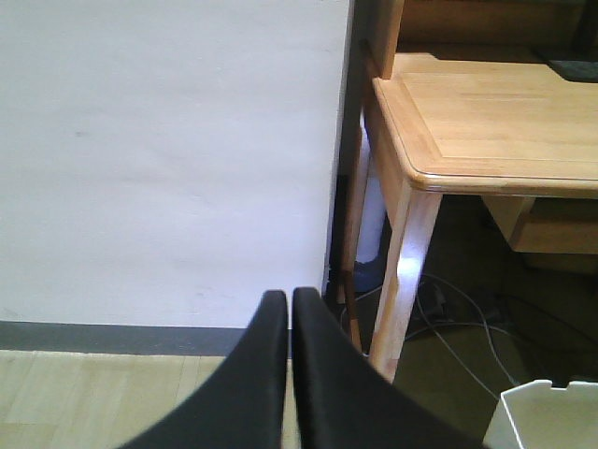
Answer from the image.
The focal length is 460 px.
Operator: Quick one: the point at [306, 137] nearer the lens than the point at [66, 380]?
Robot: Yep.
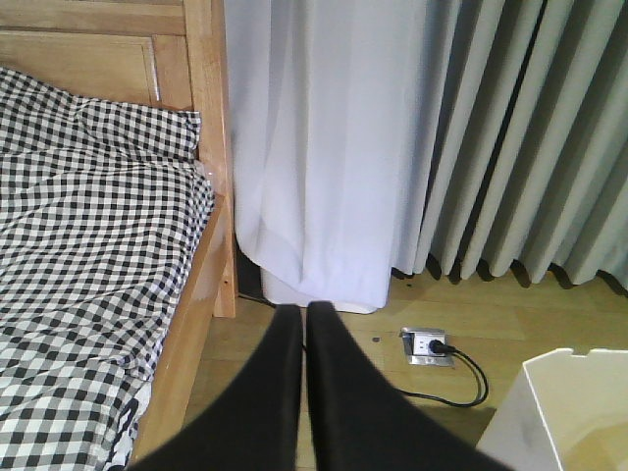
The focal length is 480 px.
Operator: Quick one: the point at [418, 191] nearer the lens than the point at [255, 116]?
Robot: Nope.
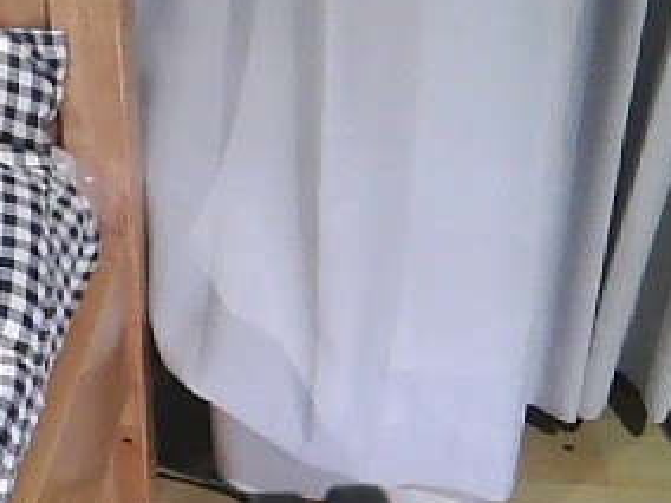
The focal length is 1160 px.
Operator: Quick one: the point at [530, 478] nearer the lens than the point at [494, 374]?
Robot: Nope.
